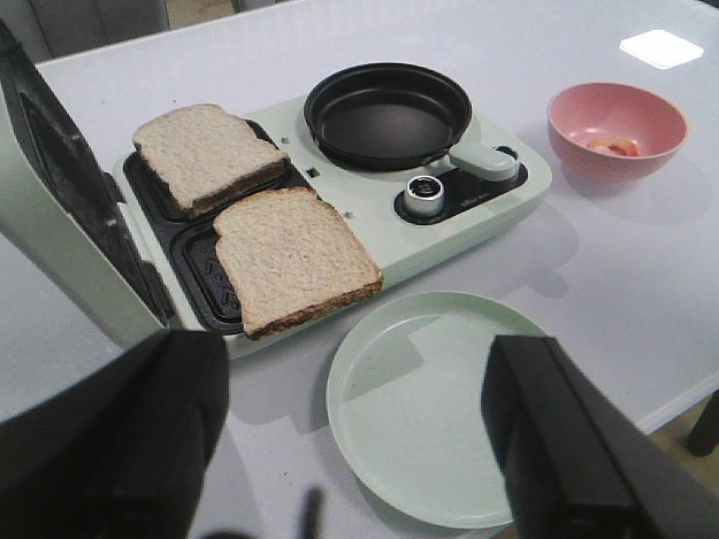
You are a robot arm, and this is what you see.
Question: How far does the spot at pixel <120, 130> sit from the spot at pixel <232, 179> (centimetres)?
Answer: 26.8

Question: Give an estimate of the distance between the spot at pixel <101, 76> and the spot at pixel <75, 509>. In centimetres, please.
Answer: 80.4

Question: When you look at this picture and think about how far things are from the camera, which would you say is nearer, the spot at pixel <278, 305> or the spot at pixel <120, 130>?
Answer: spot at pixel <278, 305>

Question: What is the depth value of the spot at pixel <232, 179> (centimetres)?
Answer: 49.2

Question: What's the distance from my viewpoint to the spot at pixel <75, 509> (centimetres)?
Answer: 7.4

